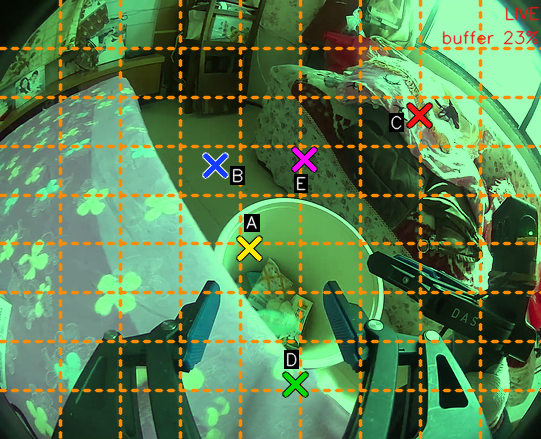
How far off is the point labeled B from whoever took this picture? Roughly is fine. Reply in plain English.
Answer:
Depth: 890 mm.
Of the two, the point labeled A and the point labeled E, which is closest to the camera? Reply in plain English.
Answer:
The point labeled A is nearer the lens.
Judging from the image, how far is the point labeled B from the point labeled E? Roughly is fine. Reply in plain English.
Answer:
The distance is about 426 mm.
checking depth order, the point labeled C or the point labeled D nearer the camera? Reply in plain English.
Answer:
The point labeled D is closer to the camera.
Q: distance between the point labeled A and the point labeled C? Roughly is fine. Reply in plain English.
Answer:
Somewhere around 593 mm.
